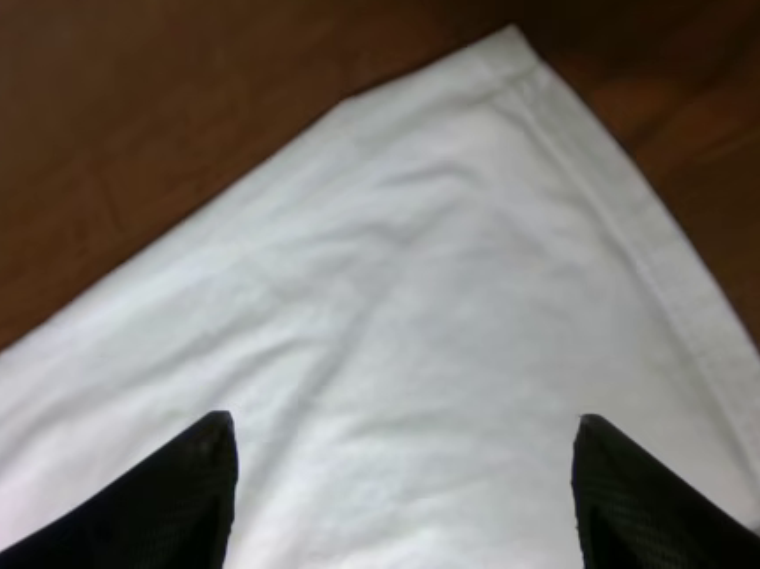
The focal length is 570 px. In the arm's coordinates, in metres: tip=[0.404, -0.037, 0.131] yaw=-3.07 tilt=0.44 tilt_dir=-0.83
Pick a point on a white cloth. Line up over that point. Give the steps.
White cloth: at (436, 289)
Where the gripper would land: (505, 307)
Offset right in the image ≈ -0.029 m
Offset up in the image ≈ 0.006 m
Image right, in the arm's axes = (cos(yaw), sin(yaw)) = (cos(-3.07), sin(-3.07)) = (-0.997, -0.072)
Image up, in the arm's axes = (-sin(yaw), cos(yaw)) = (0.072, -0.997)
Move = offset right × image right + offset up × image up = -0.029 × (-0.997, -0.072) + 0.006 × (0.072, -0.997) = (0.029, -0.004) m
New position = tip + move = (0.404, -0.037) + (0.029, -0.004) = (0.433, -0.041) m
Distance to move = √(0.029² + (-0.004)²) = 0.029 m
Lined up before moving (within 0.02 m)? 0.029 ≥ 0.02, so no
